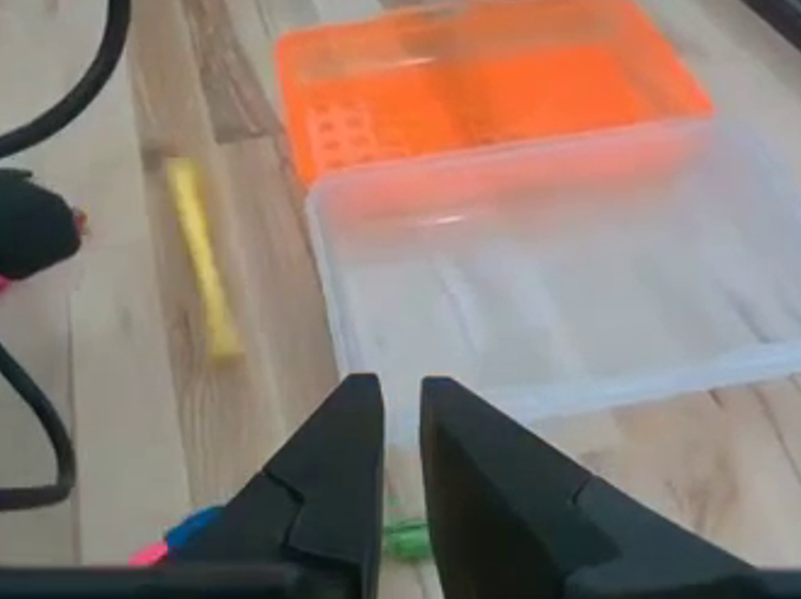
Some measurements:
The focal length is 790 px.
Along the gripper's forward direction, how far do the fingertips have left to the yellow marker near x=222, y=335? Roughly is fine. 24 centimeters
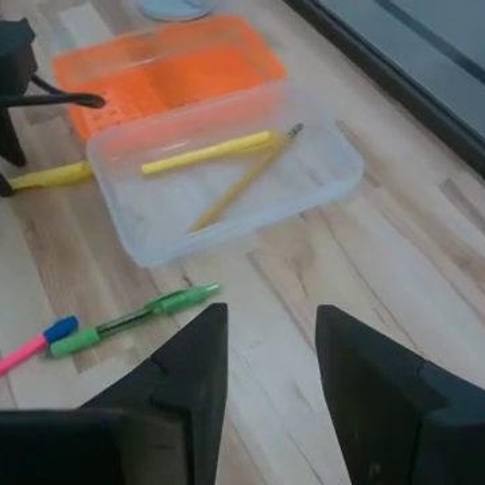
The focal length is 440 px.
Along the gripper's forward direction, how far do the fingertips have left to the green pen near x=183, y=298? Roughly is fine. 21 centimeters
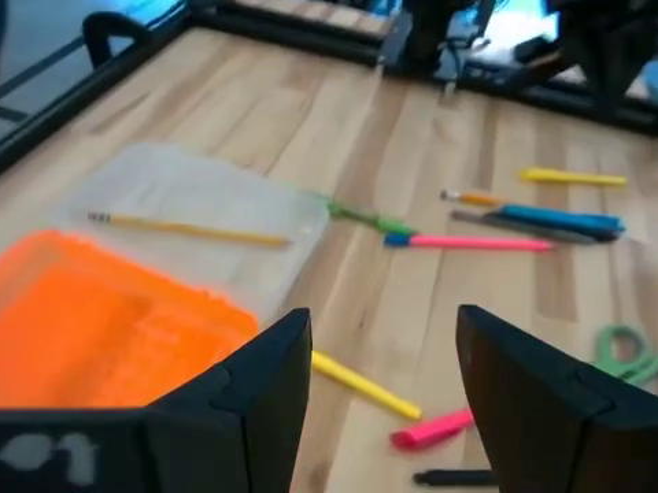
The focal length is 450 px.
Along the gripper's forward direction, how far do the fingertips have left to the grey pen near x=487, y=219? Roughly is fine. 36 centimeters
